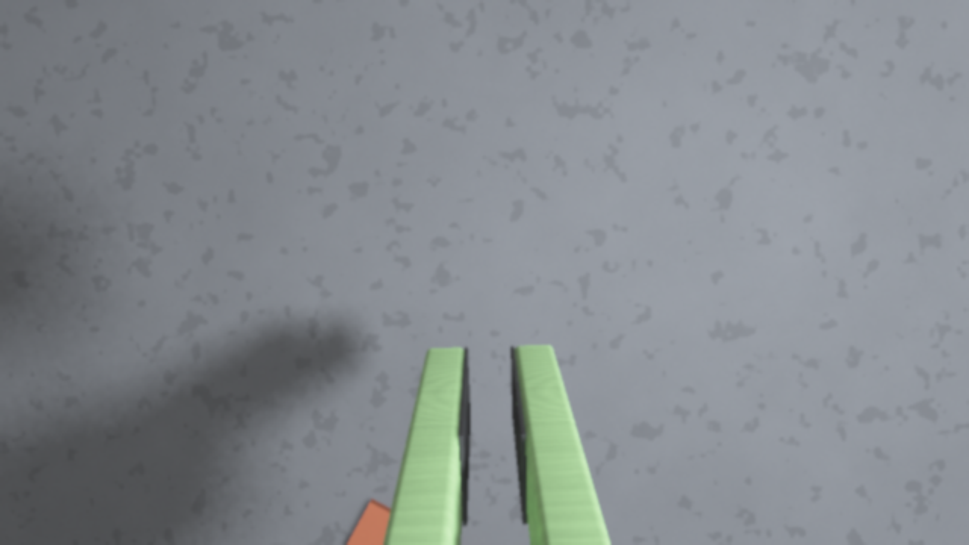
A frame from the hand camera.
What is the vertical displacement of point (937,171) from the gripper axis in the gripper frame?
[1] down by 34 mm
[2] up by 34 mm
2
What's the depth to point (937,171)?
[1] 535 mm
[2] 792 mm
[3] 361 mm
[4] 244 mm
4
Find the left/right offset of point (398,124) relative to the tips of the gripper.
[1] left by 37 mm
[2] right by 37 mm
1
Point (909,15): lateral and vertical shift needed to align the TCP?
[1] right by 177 mm; up by 97 mm
[2] left by 177 mm; down by 97 mm
[3] right by 177 mm; down by 97 mm
[4] left by 177 mm; up by 97 mm
1
